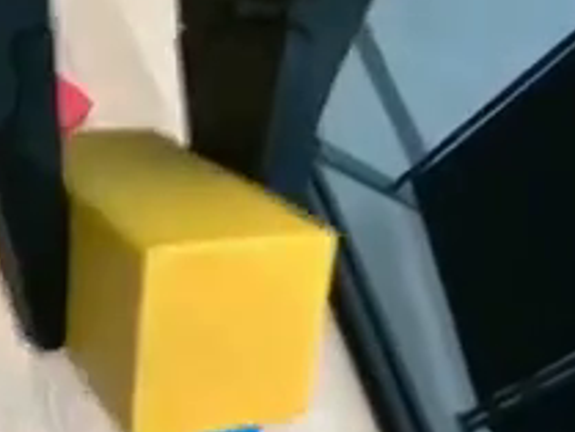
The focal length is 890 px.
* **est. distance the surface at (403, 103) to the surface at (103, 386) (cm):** 210.8
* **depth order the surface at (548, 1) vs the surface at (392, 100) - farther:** surface at (548, 1)
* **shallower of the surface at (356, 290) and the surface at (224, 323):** surface at (224, 323)
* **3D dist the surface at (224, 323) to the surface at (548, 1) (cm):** 289.6
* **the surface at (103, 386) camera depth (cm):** 12.9
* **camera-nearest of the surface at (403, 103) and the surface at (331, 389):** surface at (331, 389)
